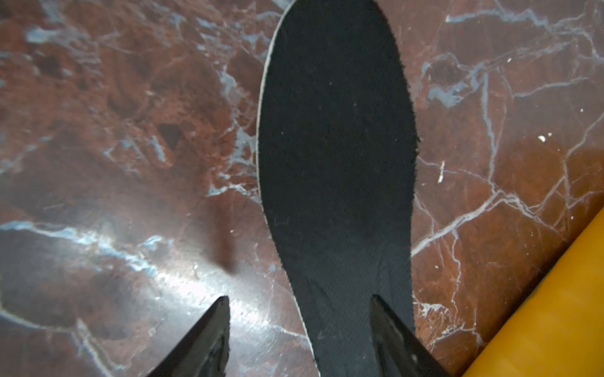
Along the gripper's pointing direction, the black insole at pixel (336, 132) lies ahead of the fingertips by 35 millimetres.
You point straight at the black insole after moving 16 millimetres right and 65 millimetres up.
